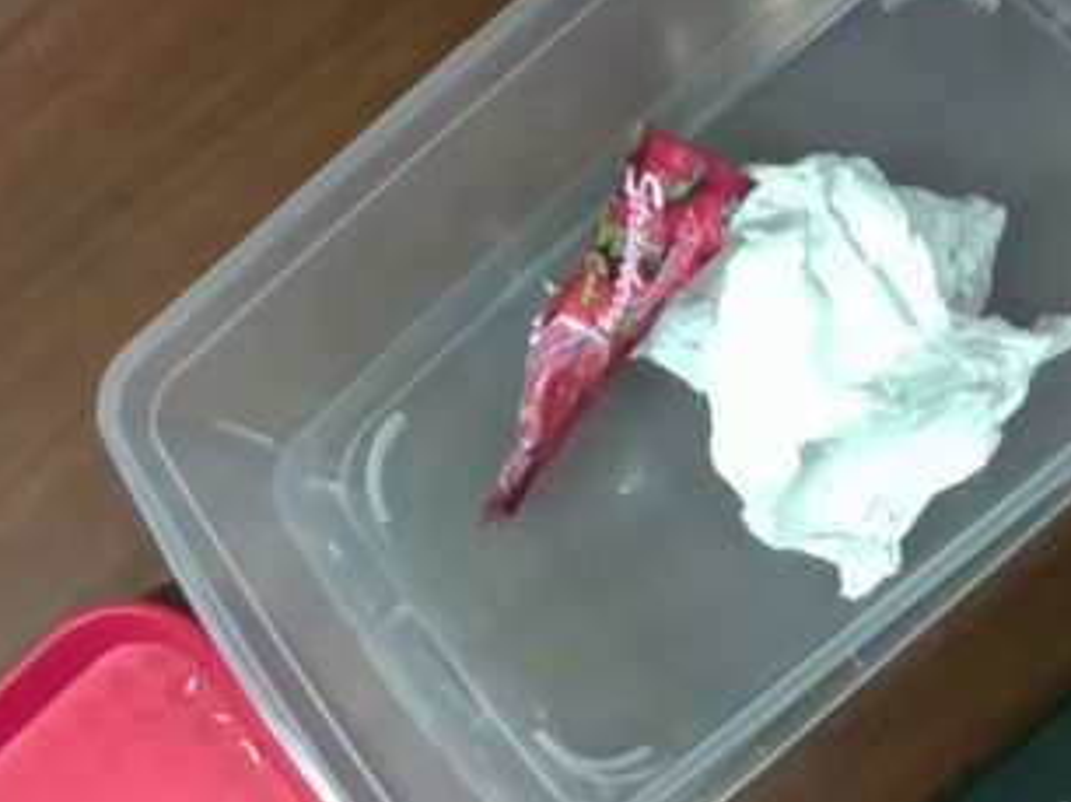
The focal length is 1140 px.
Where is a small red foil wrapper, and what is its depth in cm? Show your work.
Location: (659, 239)
Endpoints: (490, 521), (703, 151)
Size in pixels = √((703 − 490)² + (521 − 151)²) = 427 px
Physical size ≈ 13.5 cm
Depth = focal length × physical size / size in pixels = 1140 × 13.5 / 427 = 36.0 cm
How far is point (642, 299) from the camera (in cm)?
35.8
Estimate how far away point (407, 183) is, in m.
0.326
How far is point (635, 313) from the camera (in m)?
0.358
